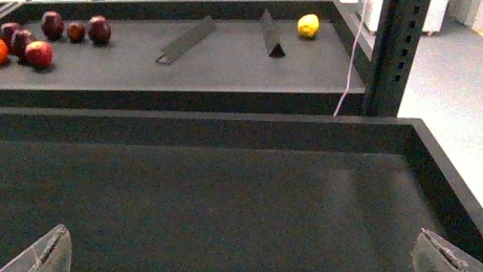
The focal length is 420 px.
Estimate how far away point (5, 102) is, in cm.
96.7
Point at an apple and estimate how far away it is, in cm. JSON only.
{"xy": [99, 32], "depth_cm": 133.9}
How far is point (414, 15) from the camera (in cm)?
71.4
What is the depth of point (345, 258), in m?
0.618
